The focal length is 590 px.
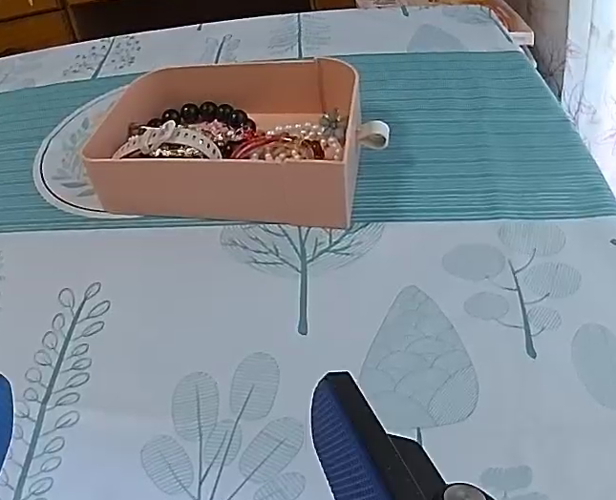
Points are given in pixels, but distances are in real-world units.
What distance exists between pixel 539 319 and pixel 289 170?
0.533ft

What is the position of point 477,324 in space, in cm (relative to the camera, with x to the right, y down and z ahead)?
(9.0, 3.9, 29.9)

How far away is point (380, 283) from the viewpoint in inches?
12.79

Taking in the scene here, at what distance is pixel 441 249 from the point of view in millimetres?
340

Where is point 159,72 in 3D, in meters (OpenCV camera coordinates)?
(-0.113, -0.142, 0.438)

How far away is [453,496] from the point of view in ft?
0.273

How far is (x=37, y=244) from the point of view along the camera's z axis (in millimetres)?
367

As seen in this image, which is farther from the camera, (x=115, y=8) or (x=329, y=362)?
(x=115, y=8)

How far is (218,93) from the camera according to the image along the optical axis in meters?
0.448

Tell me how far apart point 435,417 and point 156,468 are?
0.430ft

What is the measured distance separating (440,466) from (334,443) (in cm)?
15.8

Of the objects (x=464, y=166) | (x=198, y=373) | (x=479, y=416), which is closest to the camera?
(x=479, y=416)

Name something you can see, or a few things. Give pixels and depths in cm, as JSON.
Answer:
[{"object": "pink tray", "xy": [223, 186], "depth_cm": 35.0}]

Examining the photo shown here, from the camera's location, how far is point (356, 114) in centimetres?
37.2

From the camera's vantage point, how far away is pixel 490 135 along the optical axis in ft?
1.371

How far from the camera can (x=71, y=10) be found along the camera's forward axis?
1.055m

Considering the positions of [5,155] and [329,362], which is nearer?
[329,362]

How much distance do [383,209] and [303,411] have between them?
14.9 cm
